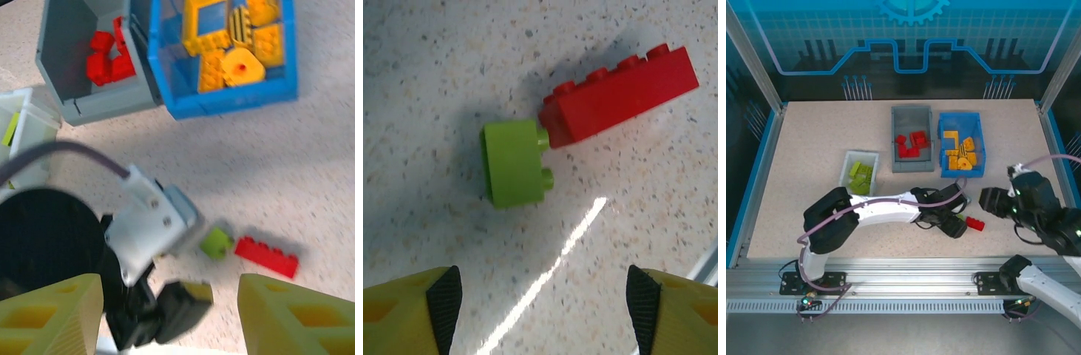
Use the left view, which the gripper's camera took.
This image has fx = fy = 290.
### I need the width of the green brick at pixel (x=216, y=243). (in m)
Side to side, the width of the green brick at pixel (x=216, y=243) is about 0.029 metres.

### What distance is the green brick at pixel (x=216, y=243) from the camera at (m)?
The green brick at pixel (x=216, y=243) is at a depth of 0.321 metres.

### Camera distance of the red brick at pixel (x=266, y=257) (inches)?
In camera coordinates, the red brick at pixel (x=266, y=257) has a depth of 11.6 inches.

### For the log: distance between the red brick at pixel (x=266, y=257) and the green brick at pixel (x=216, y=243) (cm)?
The 3D distance between the red brick at pixel (x=266, y=257) and the green brick at pixel (x=216, y=243) comes to 5.5 centimetres.

